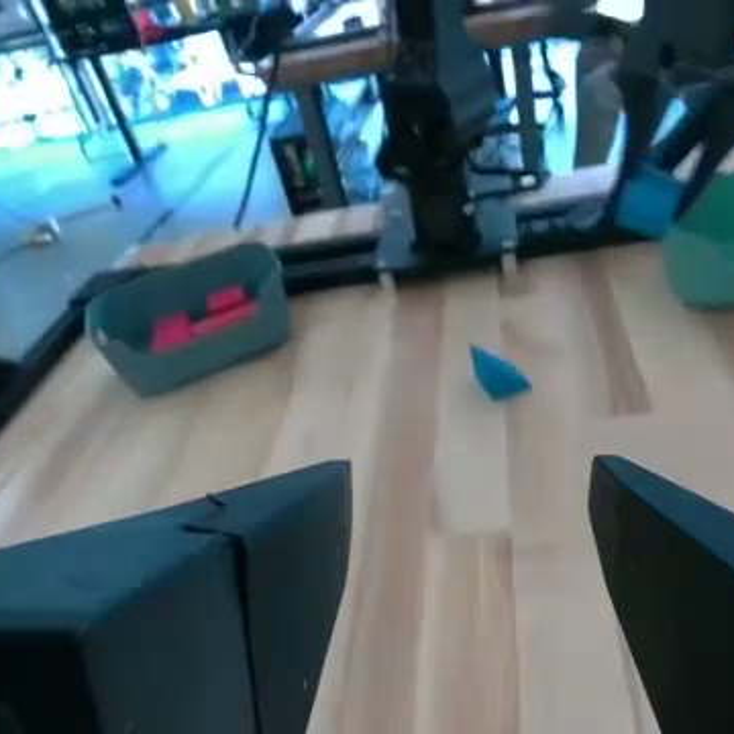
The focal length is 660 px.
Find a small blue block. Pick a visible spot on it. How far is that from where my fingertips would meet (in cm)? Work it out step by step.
Where the fingertips would meet: pixel (469, 489), depth ≈ 11.0 cm
Small blue block: pixel (498, 376), depth ≈ 43.2 cm
Ahead = object depth − fingertip depth = 43.2 − 11.0 = 32.2 cm
Right of the fingertips ≈ 4.9 cm
Down from the fingertips ≈ -1.7 cm
Total distance = √(ahead² + right² + down²) = √(32.2² + 4.9² + (-1.7)²) = 32.6 cm
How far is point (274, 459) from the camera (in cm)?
42.9
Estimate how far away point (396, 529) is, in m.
0.36
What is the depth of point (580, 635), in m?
0.29
